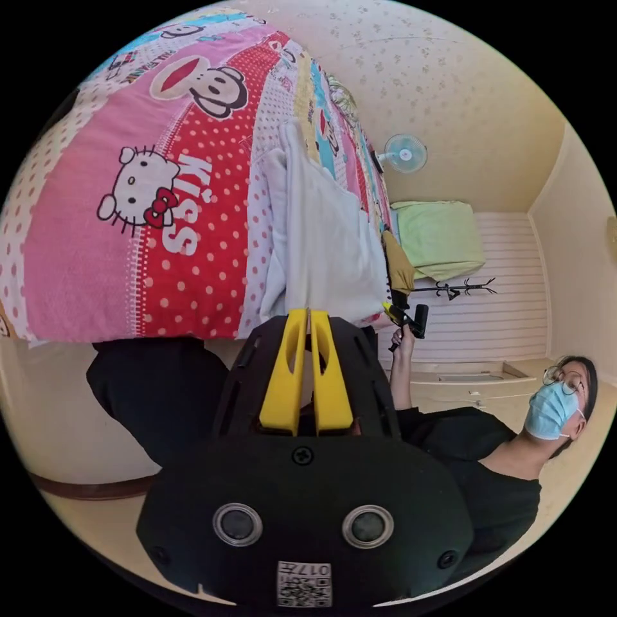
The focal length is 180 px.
The depth at point (204, 222) is 13.4 centimetres.
Measured in 3D, the distance from point (404, 284) to point (273, 378) is 98.8 centimetres.
Measured from the camera, point (421, 385) is 147.4 centimetres away.
Along the camera's viewing axis, point (193, 302) is 14.2 centimetres out.
